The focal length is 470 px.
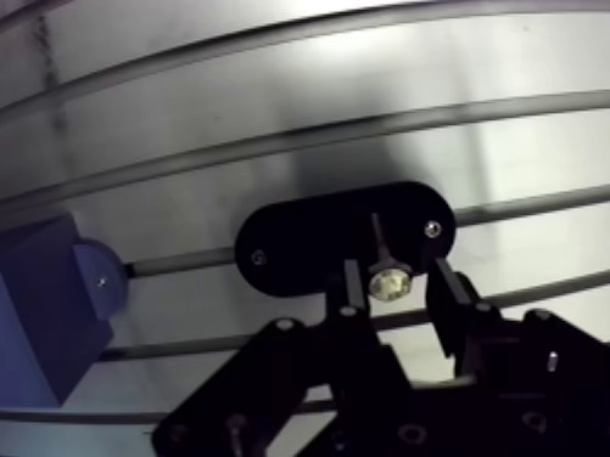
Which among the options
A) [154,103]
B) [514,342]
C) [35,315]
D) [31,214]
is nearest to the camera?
[514,342]

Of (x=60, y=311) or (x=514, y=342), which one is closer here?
(x=514, y=342)

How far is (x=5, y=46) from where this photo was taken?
20.0cm

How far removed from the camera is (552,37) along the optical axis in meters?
0.19

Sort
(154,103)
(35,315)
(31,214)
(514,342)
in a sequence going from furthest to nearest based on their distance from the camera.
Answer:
1. (31,214)
2. (154,103)
3. (35,315)
4. (514,342)

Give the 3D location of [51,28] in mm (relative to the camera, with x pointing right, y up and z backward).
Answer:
(-130, 102, -197)

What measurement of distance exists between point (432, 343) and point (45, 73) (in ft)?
0.82

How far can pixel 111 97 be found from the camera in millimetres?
208

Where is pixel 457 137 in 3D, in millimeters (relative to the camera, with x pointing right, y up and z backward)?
(70, 42, -206)

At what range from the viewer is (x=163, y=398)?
26.2 cm

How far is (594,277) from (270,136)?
0.20m

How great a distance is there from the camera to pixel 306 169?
215mm

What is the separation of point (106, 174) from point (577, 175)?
242 mm

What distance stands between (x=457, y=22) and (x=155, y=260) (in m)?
0.19

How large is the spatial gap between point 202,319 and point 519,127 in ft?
0.62

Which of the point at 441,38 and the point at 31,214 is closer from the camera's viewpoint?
the point at 441,38

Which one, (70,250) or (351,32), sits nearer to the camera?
(351,32)

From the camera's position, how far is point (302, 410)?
0.26m

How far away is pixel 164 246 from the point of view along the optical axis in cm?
23.0

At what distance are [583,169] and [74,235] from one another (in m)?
0.27

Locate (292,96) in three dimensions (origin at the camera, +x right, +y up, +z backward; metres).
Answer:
(-0.006, 0.059, -0.205)

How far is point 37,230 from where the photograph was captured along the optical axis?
20.1 centimetres

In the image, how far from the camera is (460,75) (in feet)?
0.65
